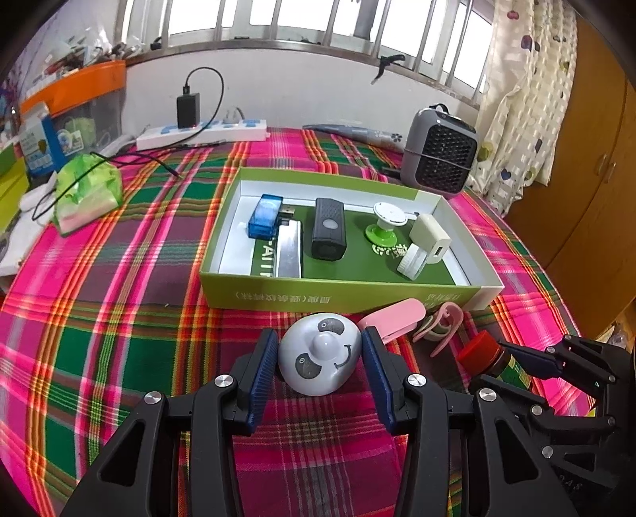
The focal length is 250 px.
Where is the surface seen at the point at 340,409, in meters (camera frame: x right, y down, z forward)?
(0.014, 0.081, 0.125)

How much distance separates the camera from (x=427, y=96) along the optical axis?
0.558 metres

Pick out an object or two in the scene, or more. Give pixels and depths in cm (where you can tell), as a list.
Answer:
- power strip [202,133]: 34.9 cm
- green bag [85,193]
- green box [341,296]: 15.4 cm
- white charger [429,239]: 21.2 cm
- grey fan heater [439,153]: 28.8 cm
- round grey panda-face gadget [320,353]: 10.5 cm

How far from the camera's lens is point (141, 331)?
13.2 cm

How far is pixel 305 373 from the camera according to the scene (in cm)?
10.6

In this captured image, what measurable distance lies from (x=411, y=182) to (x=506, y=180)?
2.473 feet

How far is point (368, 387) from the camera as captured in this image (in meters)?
0.137

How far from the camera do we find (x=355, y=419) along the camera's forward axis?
0.401 feet

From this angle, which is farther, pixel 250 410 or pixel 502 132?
pixel 502 132

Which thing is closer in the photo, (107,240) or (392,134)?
(107,240)

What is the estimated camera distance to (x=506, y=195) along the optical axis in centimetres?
75.2

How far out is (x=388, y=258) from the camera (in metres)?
0.219

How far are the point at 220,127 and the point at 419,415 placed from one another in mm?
473

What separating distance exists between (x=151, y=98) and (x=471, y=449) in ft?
2.546

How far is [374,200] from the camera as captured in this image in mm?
268

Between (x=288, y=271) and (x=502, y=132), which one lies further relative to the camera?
(x=502, y=132)

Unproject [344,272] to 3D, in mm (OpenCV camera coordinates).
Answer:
(22, 2, 197)

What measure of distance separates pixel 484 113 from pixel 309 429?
2.737 feet
